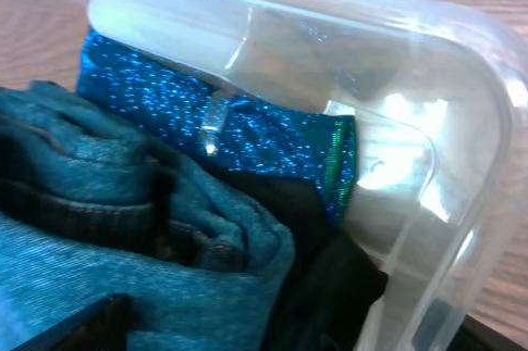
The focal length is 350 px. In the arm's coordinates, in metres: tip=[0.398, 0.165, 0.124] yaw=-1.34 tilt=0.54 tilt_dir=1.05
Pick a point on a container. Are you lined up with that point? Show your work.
Container: pixel (451, 210)
Going straight down, the gripper lands at: (358, 231)
Offset right in the picture ≈ 0.049 m
Offset up in the picture ≈ 0.016 m
Picture right, in the arm's axes = (cos(yaw), sin(yaw)) = (cos(-1.34), sin(-1.34)) = (0.229, -0.973)
Picture up, in the arm's axes = (-sin(yaw), cos(yaw)) = (0.973, 0.229)
Move = offset right × picture right + offset up × picture up = 0.049 × (0.229, -0.973) + 0.016 × (0.973, 0.229) = (0.027, -0.044) m
Target = tip + move = (0.398, 0.165) + (0.027, -0.044) = (0.425, 0.121) m
Distance to move = √(0.027² + (-0.044)²) = 0.052 m
Lined up (within 0.02 m)? 0.052 ≥ 0.02, so no
